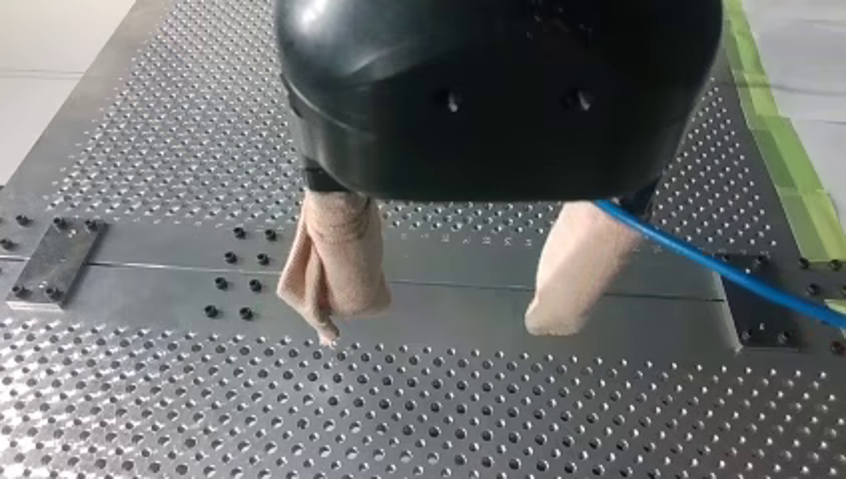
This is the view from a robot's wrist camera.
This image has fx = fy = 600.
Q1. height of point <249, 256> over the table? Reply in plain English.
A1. It's 0.0cm up.

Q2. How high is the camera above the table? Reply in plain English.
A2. It's 44.4cm up.

